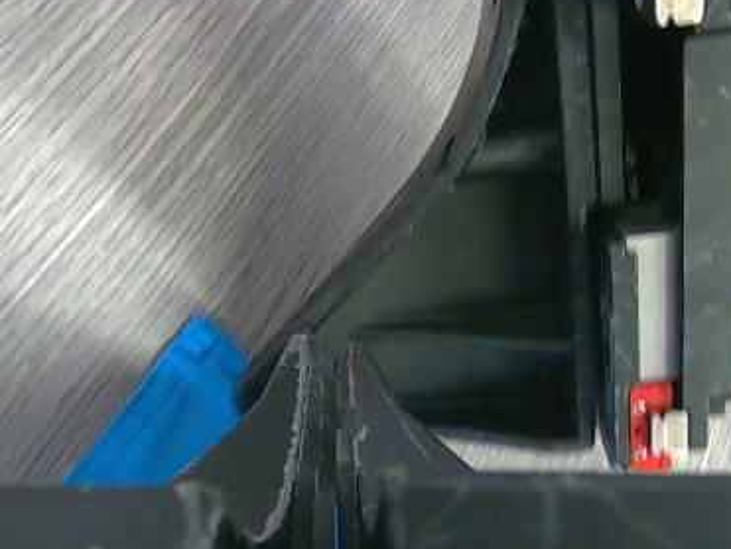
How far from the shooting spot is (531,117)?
14.0cm

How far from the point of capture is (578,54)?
128mm

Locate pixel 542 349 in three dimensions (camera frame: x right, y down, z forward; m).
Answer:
(0.036, 0.015, 0.158)

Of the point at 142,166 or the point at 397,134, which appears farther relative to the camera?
the point at 397,134

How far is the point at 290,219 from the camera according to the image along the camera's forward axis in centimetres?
20.5

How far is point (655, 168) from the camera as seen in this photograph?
13.7 cm

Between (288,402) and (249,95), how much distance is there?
11.4cm

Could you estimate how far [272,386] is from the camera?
117 millimetres

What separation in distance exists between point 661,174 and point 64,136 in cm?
12.5

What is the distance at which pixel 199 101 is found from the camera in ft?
0.628

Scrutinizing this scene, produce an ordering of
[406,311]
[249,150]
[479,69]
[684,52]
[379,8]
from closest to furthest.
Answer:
[684,52]
[479,69]
[406,311]
[249,150]
[379,8]

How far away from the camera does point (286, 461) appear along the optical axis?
8.7 cm

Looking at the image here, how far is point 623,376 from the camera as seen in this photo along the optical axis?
139mm

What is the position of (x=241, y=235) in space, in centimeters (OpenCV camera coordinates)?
(-3.2, -1.0, 19.6)

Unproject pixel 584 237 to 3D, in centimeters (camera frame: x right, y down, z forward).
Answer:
(3.9, -0.7, 14.0)

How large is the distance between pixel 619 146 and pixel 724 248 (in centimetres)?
2.4

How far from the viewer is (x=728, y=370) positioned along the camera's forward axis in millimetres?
135

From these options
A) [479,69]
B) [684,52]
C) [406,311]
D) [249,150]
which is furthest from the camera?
[249,150]

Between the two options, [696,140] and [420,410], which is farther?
[420,410]

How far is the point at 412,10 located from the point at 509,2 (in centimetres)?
11.8

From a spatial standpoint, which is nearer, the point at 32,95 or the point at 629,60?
the point at 629,60

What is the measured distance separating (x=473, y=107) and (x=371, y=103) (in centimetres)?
9.2

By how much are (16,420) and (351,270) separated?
7.7 centimetres
